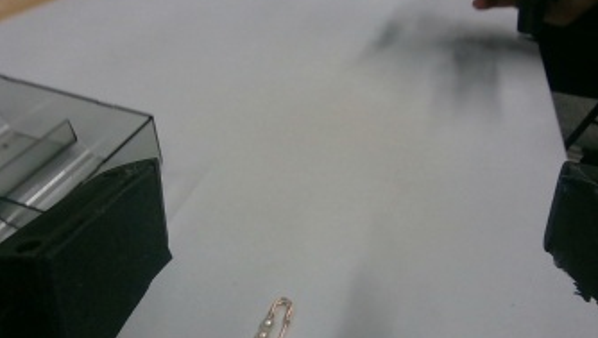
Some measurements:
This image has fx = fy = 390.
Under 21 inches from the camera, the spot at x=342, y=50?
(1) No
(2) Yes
2
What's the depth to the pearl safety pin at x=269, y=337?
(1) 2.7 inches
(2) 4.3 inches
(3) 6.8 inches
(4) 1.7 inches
3
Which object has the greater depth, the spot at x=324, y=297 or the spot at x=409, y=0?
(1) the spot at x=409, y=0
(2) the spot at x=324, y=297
1
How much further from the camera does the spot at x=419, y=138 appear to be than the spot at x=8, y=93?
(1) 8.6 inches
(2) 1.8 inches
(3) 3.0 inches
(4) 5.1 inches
2
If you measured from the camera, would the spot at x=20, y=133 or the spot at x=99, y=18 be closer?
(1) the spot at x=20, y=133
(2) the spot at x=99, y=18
1
